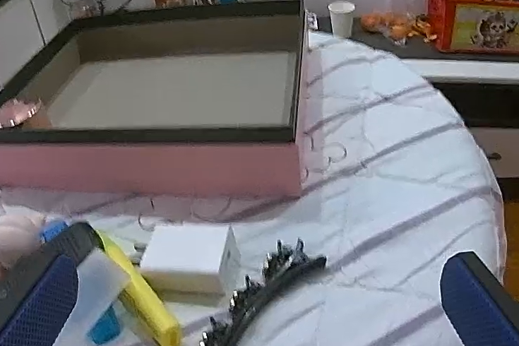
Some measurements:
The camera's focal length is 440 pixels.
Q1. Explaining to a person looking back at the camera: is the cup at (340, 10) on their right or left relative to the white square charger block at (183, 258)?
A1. left

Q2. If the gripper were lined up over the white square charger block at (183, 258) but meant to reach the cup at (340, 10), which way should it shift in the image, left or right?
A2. right

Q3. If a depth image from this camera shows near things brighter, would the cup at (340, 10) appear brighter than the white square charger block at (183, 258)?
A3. no

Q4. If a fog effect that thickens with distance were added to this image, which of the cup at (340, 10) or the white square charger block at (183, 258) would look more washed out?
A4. the cup

